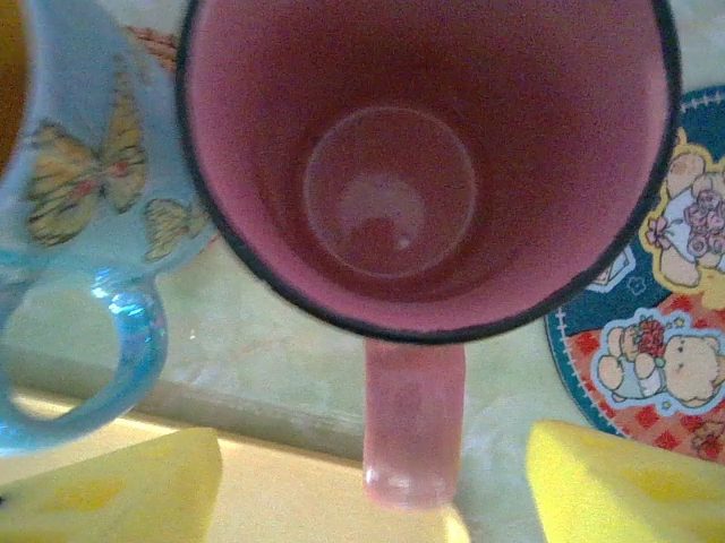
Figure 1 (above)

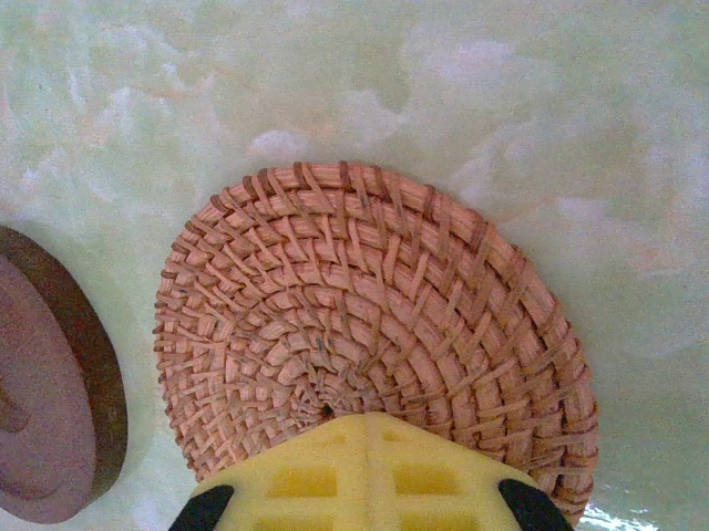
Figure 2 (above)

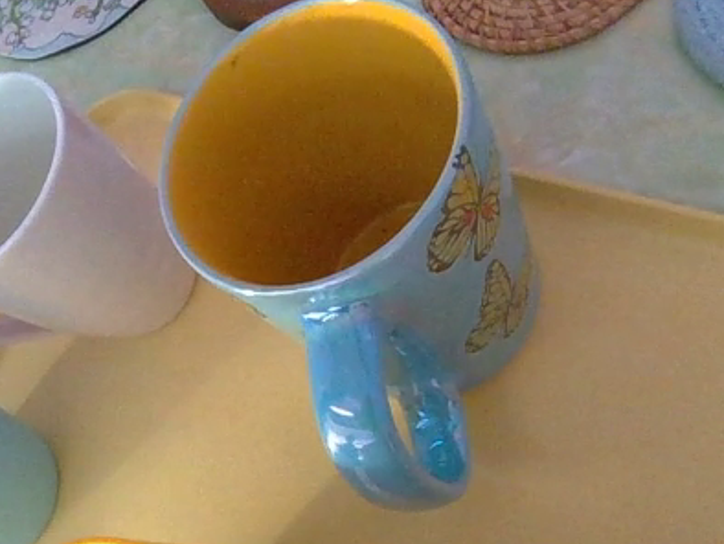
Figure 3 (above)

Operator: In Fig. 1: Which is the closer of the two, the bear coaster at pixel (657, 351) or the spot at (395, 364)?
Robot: The spot at (395, 364).
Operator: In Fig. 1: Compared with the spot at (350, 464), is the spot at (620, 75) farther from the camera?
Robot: No.
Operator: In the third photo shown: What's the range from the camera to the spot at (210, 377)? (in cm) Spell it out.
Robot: Thirty centimetres.
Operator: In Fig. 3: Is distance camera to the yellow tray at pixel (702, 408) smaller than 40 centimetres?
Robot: Yes.
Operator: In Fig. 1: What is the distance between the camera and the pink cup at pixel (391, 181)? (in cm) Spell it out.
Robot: Nineteen centimetres.
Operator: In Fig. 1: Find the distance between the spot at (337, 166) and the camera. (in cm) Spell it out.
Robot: Nineteen centimetres.
